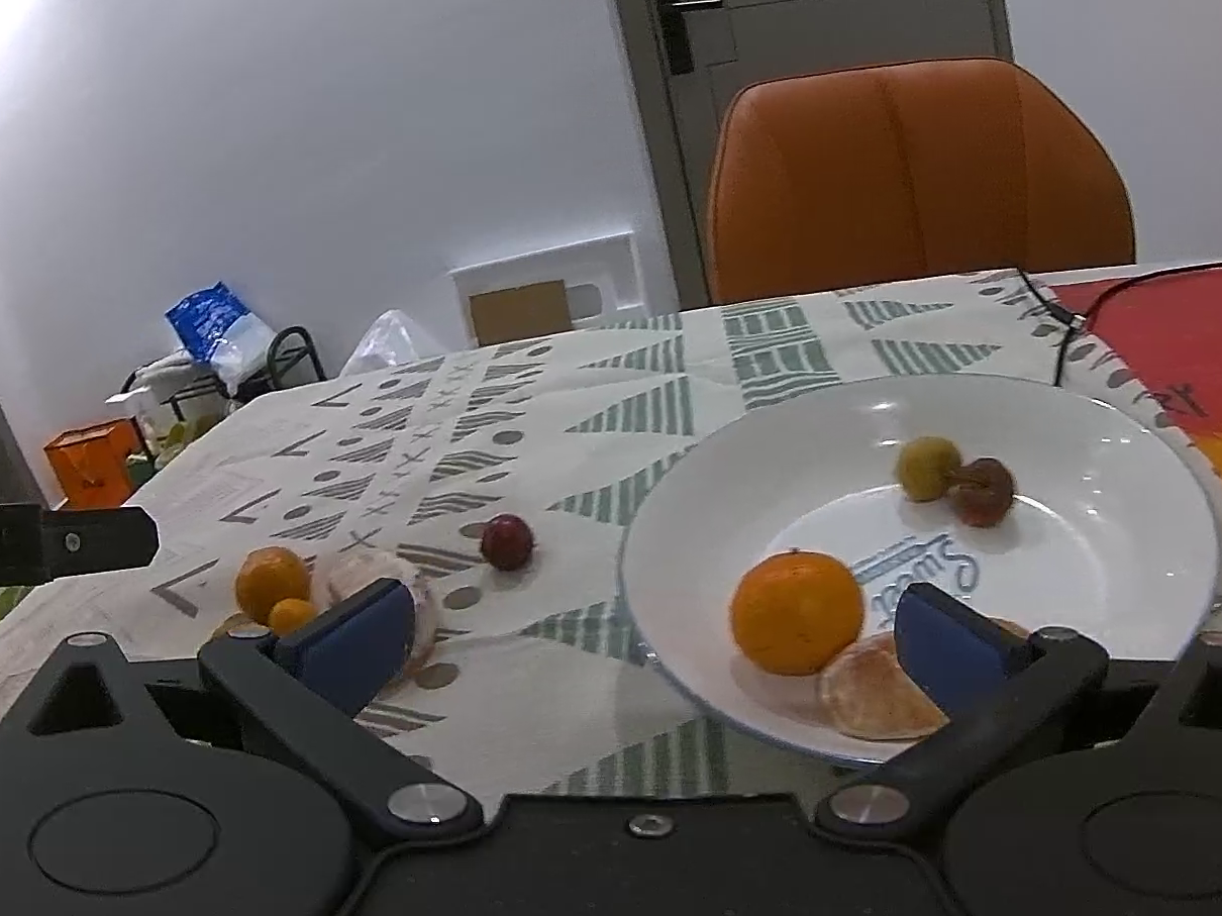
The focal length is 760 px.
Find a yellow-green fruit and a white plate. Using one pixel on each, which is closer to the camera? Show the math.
Yellow-green fruit: at (929, 462), depth ~ 28.8 cm
White plate: at (1103, 548), depth ~ 23.5 cm
Compare the depths: 23.5 < 28.8
Closer to the camera: white plate
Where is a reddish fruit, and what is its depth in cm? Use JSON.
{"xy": [508, 539], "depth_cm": 32.5}
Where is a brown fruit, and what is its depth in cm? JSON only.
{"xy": [985, 489], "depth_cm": 26.8}
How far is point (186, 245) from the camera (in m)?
1.87
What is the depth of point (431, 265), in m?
1.85
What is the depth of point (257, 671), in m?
0.07
